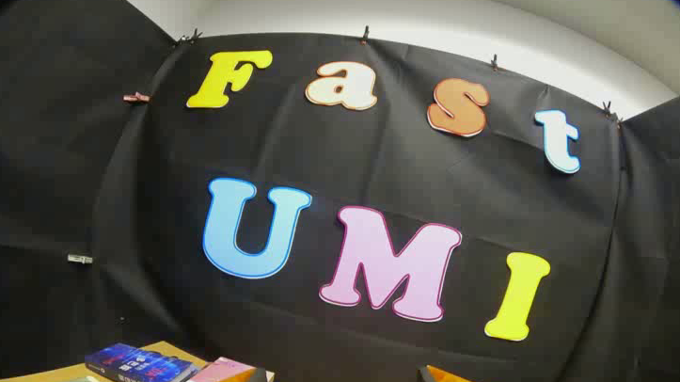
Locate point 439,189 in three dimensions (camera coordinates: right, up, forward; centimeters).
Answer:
(29.3, 1.2, 88.4)

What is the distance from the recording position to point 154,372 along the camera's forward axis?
0.504 meters

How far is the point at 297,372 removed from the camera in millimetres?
774

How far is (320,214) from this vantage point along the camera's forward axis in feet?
2.985

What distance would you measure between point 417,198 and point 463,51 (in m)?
0.785

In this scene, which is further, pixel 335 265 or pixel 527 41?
pixel 527 41

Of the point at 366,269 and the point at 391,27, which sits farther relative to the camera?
the point at 391,27

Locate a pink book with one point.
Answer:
[218, 374]

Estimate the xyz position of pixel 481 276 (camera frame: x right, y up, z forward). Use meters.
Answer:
(0.411, -0.269, 0.796)

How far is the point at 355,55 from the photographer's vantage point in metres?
1.093

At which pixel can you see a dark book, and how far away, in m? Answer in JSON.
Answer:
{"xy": [138, 366], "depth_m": 0.512}

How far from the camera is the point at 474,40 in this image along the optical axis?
3.631 ft

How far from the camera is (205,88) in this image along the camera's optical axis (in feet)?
3.862

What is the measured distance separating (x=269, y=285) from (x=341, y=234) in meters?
0.281

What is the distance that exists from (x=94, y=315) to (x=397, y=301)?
1.133 meters

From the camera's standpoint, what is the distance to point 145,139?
45.10 inches

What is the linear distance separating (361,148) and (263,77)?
545 millimetres

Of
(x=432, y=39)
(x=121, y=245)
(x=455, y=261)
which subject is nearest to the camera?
(x=455, y=261)

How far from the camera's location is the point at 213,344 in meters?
0.839
